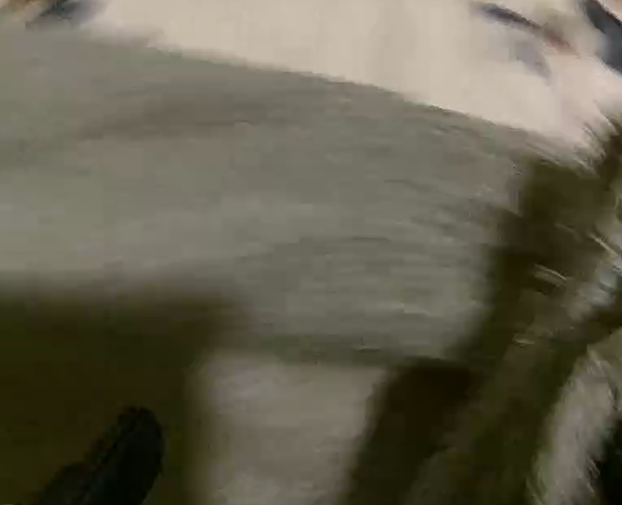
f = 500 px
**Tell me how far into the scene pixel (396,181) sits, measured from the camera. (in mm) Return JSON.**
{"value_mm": 172}

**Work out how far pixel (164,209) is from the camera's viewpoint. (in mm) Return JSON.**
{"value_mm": 165}

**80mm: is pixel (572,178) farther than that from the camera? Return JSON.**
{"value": true}

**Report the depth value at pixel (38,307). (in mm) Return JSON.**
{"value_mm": 155}

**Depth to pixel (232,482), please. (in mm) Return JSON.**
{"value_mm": 150}

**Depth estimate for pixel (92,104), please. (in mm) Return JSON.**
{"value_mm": 168}

